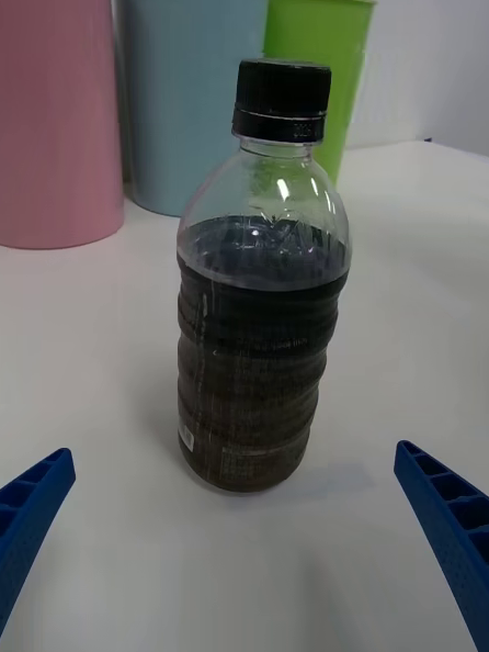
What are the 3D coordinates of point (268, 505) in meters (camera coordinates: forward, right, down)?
(0.209, 0.012, 0.088)

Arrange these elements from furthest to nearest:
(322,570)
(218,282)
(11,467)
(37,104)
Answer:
(37,104)
(11,467)
(322,570)
(218,282)

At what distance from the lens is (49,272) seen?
1.270ft

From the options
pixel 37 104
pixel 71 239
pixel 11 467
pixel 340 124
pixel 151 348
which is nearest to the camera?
pixel 11 467

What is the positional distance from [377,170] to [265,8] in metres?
0.384

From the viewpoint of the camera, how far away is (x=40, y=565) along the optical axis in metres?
0.177

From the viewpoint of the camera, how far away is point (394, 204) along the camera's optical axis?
0.611 meters

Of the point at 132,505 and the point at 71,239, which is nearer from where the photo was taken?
the point at 132,505

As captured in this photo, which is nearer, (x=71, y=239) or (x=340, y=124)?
(x=71, y=239)

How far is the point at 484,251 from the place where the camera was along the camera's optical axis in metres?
0.490

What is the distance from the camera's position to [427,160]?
83.6 cm

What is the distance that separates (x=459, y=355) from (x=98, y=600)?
285mm

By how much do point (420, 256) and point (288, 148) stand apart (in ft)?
1.220

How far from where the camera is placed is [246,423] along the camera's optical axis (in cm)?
18.4

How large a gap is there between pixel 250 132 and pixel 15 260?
13.45 inches

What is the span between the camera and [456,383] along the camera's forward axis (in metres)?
0.298

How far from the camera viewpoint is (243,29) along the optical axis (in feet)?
1.389

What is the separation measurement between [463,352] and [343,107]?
38.8cm

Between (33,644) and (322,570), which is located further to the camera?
(322,570)

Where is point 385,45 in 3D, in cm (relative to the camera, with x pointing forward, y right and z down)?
(77.1, 24.9, -49.6)

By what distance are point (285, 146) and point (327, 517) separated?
167 mm

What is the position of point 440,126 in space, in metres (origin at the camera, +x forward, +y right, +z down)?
(0.988, 0.444, -0.452)

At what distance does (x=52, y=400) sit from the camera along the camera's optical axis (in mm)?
255
